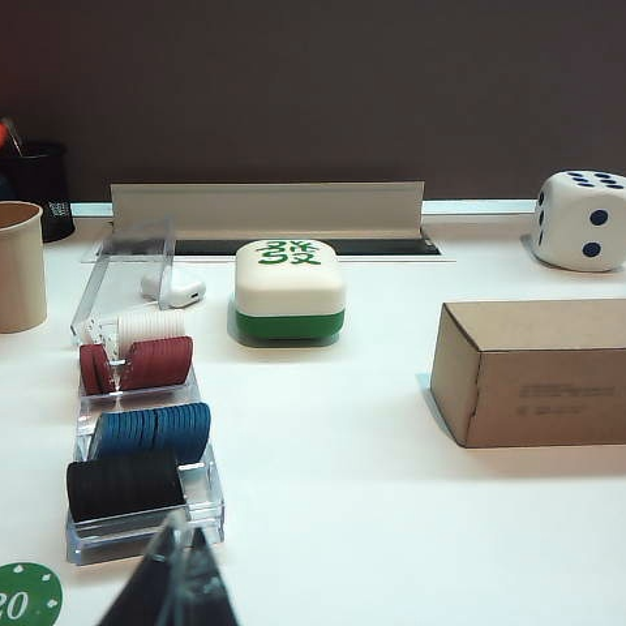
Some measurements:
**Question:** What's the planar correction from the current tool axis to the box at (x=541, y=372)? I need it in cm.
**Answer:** The gripper should go 17.8 centimeters to the right and 11.2 centimeters down.

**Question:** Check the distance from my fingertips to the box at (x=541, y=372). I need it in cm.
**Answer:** 30.1 centimeters away.

